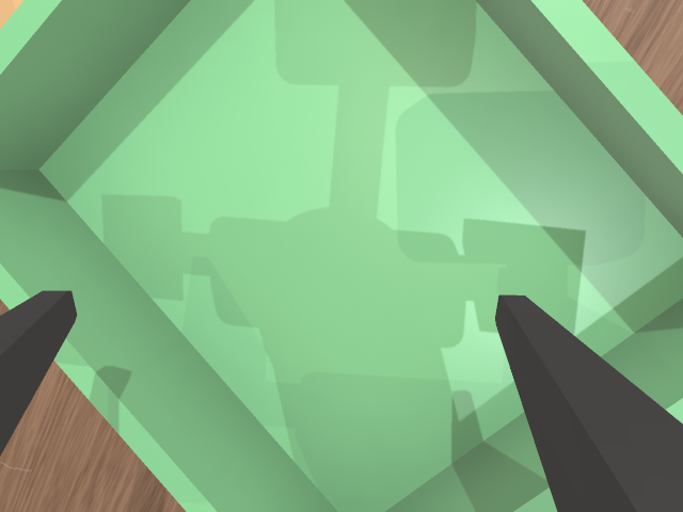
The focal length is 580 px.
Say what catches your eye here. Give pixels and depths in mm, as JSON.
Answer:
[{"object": "tray", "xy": [350, 235], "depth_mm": 191}]

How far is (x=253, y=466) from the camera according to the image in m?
0.188

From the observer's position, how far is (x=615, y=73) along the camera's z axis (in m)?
0.125

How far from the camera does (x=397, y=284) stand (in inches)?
7.49

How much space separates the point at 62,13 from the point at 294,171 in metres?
0.077

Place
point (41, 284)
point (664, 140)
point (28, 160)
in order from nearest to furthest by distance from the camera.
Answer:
point (664, 140)
point (41, 284)
point (28, 160)

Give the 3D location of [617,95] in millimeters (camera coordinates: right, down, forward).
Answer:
(60, -35, 126)

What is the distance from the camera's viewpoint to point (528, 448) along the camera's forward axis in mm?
166

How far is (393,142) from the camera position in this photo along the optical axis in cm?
18.3

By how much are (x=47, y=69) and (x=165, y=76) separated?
1.50 inches

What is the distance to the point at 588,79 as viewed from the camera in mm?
134

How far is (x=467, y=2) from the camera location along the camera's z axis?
173 mm

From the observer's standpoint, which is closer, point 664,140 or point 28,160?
point 664,140

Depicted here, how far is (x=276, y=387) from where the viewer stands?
205mm

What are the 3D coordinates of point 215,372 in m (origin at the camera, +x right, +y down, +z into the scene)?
(-0.045, 0.041, 0.208)

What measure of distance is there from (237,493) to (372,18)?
5.86 inches

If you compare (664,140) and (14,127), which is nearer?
(664,140)

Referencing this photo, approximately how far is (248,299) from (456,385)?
0.076 meters
